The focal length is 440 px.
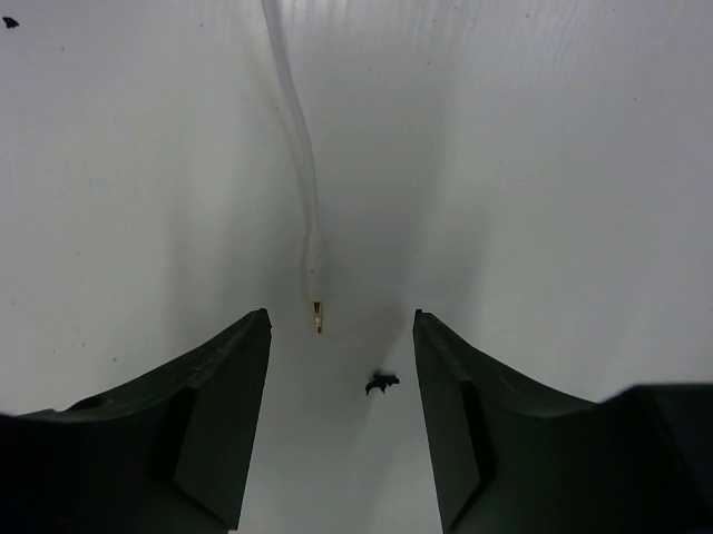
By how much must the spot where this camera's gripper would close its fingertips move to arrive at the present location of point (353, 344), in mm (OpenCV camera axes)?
(4, 11, 18)

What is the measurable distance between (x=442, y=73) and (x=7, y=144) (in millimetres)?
132

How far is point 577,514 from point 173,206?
0.134 meters

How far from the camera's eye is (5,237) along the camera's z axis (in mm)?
141

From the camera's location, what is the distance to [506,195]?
145mm

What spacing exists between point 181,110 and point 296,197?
4.2 cm

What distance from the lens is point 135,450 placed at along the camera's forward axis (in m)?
0.062

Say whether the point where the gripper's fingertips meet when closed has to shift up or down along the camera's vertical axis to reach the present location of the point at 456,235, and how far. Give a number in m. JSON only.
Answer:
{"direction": "up", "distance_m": 0.030}

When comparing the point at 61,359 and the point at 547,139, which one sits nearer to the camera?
the point at 547,139

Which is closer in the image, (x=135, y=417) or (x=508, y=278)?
(x=135, y=417)

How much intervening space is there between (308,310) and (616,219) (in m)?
0.114

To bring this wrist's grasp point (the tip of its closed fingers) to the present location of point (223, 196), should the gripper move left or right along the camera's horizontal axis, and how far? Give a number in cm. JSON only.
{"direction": "left", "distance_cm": 3.7}

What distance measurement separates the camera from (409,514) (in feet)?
0.690

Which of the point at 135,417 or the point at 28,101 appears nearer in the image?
the point at 135,417

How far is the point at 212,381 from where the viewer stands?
0.307ft

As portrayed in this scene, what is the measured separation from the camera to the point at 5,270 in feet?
0.479

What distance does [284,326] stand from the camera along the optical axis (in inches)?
6.36

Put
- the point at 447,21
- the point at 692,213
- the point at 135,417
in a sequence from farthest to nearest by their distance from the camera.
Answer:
the point at 692,213 > the point at 447,21 > the point at 135,417

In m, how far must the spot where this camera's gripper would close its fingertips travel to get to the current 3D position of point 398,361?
0.036

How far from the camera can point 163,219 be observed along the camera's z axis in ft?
0.466

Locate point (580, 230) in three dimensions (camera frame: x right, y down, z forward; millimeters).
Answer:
(77, -13, 152)

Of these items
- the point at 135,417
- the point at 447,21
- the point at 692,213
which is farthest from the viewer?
the point at 692,213

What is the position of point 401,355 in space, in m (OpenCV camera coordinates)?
(0.016, 0.034, 0.170)

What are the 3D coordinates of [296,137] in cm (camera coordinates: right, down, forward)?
(-2.0, -4.0, 13.3)

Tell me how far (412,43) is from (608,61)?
60mm

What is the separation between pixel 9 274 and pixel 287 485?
0.139m

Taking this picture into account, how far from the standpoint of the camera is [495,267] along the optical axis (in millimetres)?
156
